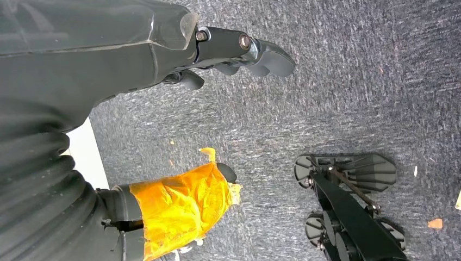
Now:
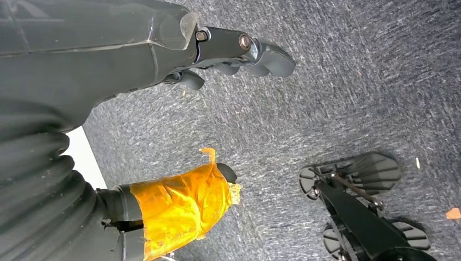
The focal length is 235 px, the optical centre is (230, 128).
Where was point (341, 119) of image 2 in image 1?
[350, 114]
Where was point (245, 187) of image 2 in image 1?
[238, 164]
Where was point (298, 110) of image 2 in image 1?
[308, 97]
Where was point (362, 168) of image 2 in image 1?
[360, 167]
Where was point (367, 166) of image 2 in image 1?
[366, 165]
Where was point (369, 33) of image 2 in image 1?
[404, 29]
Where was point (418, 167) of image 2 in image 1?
[415, 175]
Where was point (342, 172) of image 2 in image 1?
[339, 166]
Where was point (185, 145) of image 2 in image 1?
[183, 111]
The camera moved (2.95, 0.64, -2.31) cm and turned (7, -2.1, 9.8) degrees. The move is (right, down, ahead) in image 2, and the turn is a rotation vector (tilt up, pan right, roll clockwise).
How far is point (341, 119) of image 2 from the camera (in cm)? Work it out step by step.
Same point in image 1: (350, 114)
Lens distortion: small
With the camera's turn undone = (350, 114) rotated by (-7, 2.1, -9.8) degrees = (359, 121)
Shift in x = 359 - 341 = 18 px
Pixels from centre = 359 - 230 = 129 px
Depth = (focal length * move right - pixels from centre * move ahead) / shift = (235 * 2.95 - 129 * (-2.31)) / 18 = (693.25 - (-297.99)) / 18 = 991.24 / 18 = 55.1 cm
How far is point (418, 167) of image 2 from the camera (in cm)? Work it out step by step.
Same point in image 1: (415, 175)
Lens distortion: small
With the camera's turn undone = (415, 175) rotated by (-7, 2.1, -9.8) degrees = (442, 172)
Shift in x = 442 - 418 = 24 px
Pixels from centre = 442 - 230 = 212 px
Depth = (focal length * move right - pixels from centre * move ahead) / shift = (235 * 2.95 - 212 * (-2.31)) / 24 = (693.25 - (-489.72)) / 24 = 1182.97 / 24 = 49.3 cm
